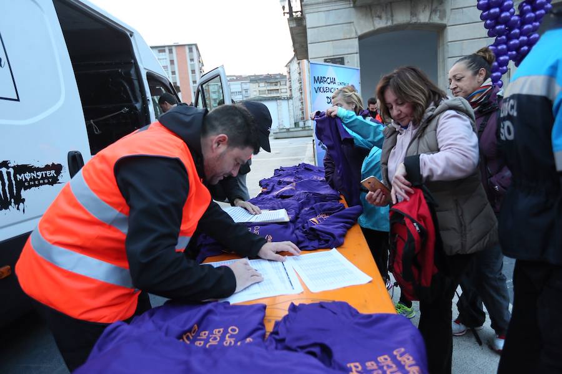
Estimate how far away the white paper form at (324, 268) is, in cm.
141.1
